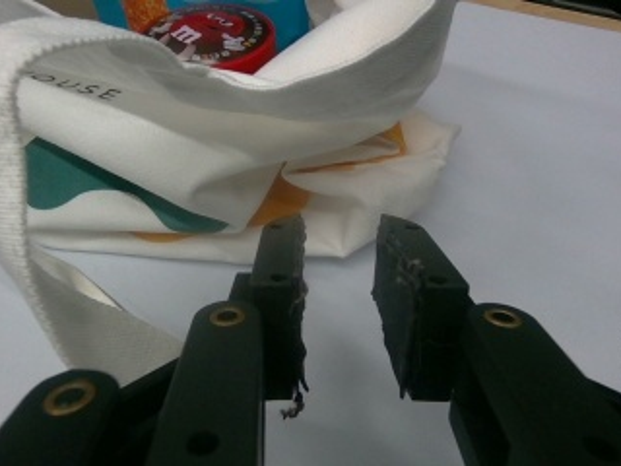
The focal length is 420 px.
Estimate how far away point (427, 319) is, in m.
0.078
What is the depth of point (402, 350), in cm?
8.5
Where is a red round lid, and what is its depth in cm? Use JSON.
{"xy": [220, 35], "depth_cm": 18.8}
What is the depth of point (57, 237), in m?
0.199
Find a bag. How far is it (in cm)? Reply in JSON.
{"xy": [136, 152], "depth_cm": 14.8}
